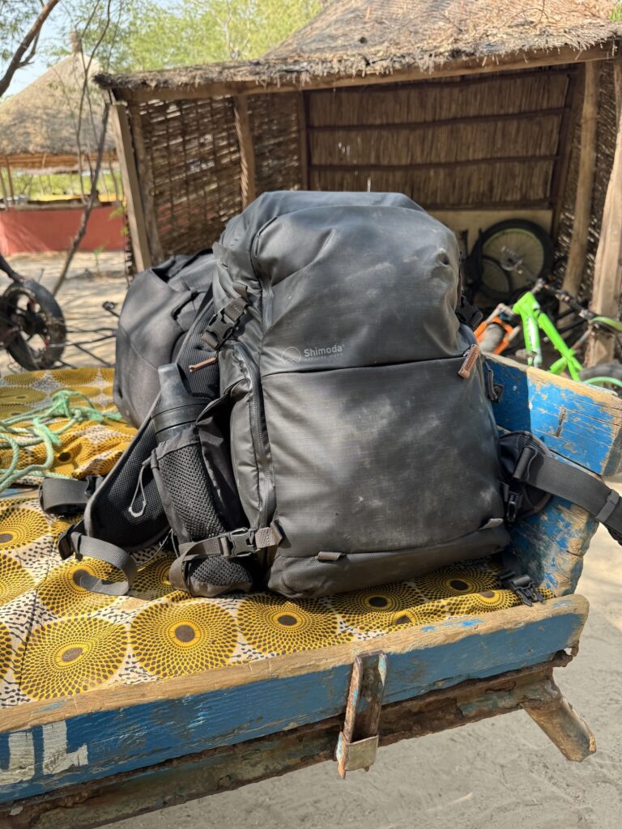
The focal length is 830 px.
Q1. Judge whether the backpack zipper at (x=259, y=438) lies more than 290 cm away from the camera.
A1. No.

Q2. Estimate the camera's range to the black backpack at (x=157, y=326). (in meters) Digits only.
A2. 1.447

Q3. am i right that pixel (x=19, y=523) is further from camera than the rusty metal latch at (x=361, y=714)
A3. Yes.

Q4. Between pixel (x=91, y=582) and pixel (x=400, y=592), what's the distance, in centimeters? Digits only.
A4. 46.1

